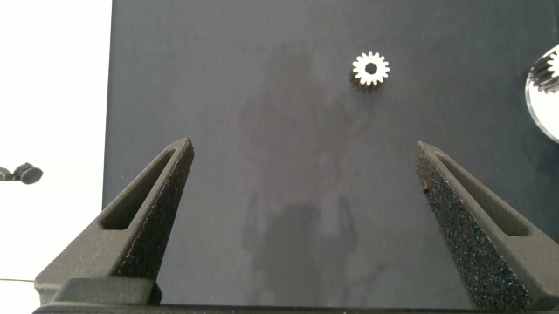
Camera-to-smaller gear @ (x=369, y=67) range (centimetres)? 34.2 centimeters
Roughly how far is the smaller gear @ (x=369, y=67) from the spot at pixel (x=497, y=112) in the actual scene (centimetres)? 16.6 centimeters
The spot at pixel (x=497, y=112) vs the spot at pixel (x=486, y=234): how much deeper into the scene is the first (centimetres)? 26.5 centimeters
From the spot at pixel (x=274, y=112), how far is the spot at pixel (x=362, y=266) (centimetres)? 21.5 centimeters
Determine whether the spot at pixel (x=274, y=112) is located at a distance greater than 70 centimeters from the camera. Return a boolean. false
